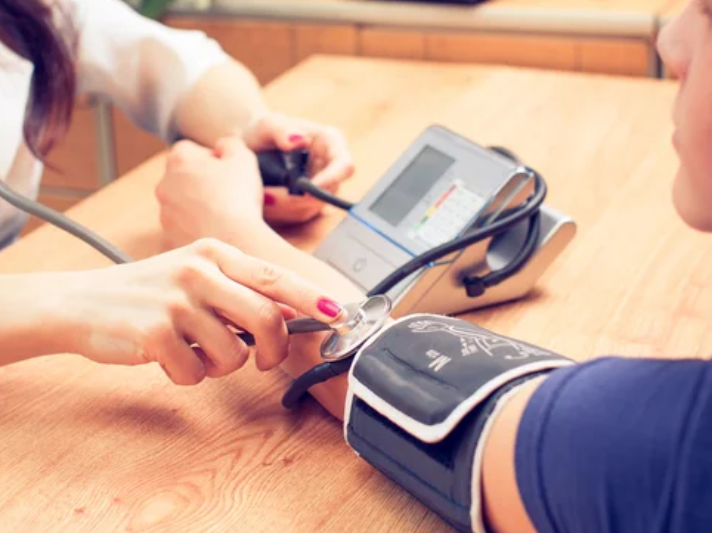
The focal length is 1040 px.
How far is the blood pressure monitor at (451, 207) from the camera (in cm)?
92.9
